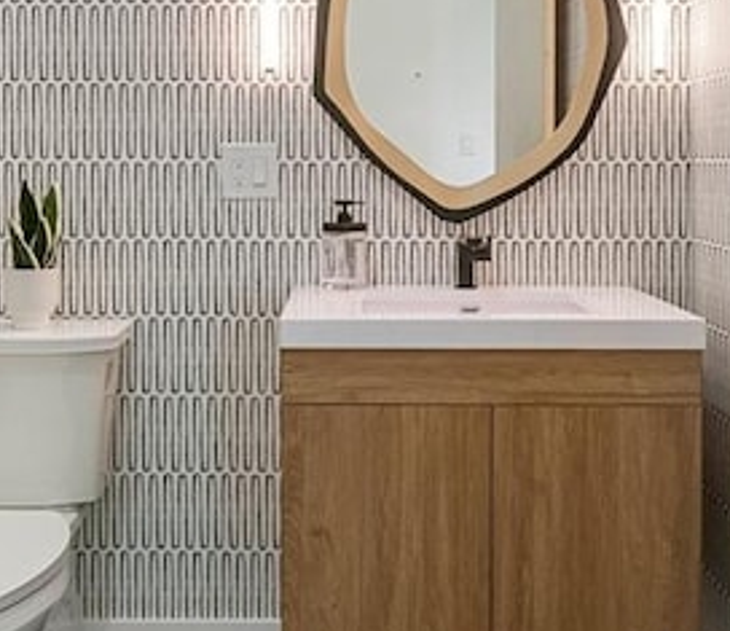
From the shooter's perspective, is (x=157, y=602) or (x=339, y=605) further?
(x=157, y=602)

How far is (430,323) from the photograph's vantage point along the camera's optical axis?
2.23m

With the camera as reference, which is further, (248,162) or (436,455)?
(248,162)

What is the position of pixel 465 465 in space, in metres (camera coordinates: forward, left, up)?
(2.26, -0.17, -0.26)

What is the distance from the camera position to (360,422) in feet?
7.40

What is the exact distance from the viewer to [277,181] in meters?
2.74

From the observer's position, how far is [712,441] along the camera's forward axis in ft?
8.65

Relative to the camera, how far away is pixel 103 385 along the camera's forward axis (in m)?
2.59

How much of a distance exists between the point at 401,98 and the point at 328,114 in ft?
0.53

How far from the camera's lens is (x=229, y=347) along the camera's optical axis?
279cm

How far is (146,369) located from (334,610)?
764 millimetres

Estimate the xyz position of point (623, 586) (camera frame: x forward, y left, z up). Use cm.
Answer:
(230, -45, -47)

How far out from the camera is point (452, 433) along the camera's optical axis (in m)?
2.26

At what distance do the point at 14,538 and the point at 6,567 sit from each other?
0.14m

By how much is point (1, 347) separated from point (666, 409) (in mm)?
1260

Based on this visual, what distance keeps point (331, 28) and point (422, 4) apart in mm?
203

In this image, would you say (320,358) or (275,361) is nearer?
(320,358)

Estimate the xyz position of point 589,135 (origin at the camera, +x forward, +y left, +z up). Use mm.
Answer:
(2756, -489, 394)

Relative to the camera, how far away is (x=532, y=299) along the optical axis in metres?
2.67

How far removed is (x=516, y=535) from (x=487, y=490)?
0.31 feet

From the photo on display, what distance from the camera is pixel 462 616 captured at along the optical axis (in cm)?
230
